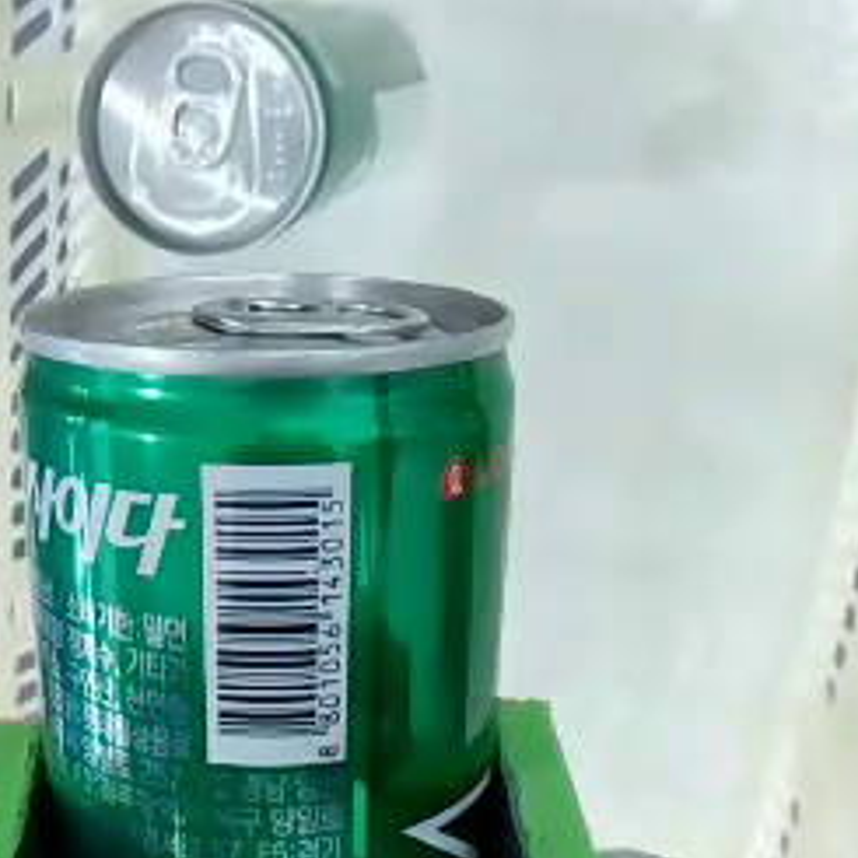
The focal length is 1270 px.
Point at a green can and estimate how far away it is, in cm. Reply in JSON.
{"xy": [264, 453], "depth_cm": 11.0}
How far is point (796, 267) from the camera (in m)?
0.341
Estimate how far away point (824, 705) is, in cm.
33.4
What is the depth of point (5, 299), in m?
0.332
